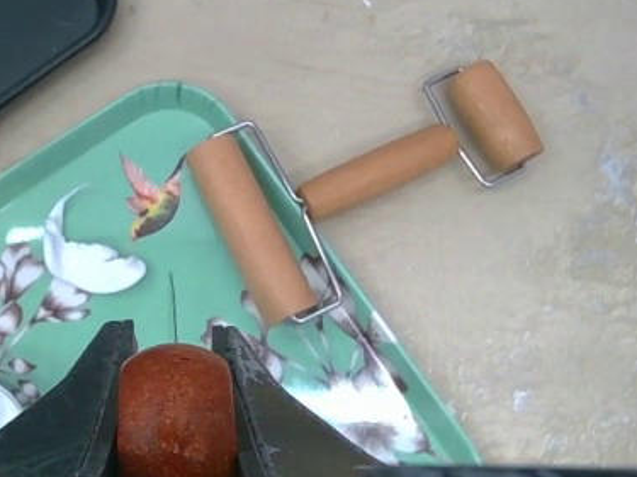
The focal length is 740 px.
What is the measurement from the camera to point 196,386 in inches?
3.97

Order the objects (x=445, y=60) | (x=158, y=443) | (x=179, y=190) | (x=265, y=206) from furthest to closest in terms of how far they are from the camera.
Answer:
(x=445, y=60) → (x=179, y=190) → (x=265, y=206) → (x=158, y=443)

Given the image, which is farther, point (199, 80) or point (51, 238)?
point (199, 80)

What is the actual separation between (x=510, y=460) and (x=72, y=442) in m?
0.368

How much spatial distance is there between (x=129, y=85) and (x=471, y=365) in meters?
0.256

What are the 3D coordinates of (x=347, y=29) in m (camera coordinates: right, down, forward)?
(0.016, -0.128, 0.458)

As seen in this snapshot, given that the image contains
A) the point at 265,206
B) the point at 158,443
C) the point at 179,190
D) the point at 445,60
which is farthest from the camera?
the point at 445,60

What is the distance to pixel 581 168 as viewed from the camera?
0.450 meters

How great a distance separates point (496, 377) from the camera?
16.62 inches

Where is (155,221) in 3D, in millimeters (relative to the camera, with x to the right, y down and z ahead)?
(-96, -10, 423)

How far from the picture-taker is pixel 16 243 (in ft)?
1.357

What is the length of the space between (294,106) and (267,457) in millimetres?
379

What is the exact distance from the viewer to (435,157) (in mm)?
425

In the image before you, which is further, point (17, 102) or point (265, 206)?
point (17, 102)

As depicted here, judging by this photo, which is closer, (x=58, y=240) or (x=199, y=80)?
(x=58, y=240)

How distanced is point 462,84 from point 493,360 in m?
0.154

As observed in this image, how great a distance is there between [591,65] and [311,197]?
19.0cm

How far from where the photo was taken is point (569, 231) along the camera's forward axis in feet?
1.449

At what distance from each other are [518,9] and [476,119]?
0.289 ft

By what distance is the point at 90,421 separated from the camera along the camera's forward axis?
88mm

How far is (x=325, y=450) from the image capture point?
0.282 ft

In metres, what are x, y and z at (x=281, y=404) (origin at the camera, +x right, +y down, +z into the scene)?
(-0.005, 0.022, 0.097)

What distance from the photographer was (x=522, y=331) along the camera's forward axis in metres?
0.428
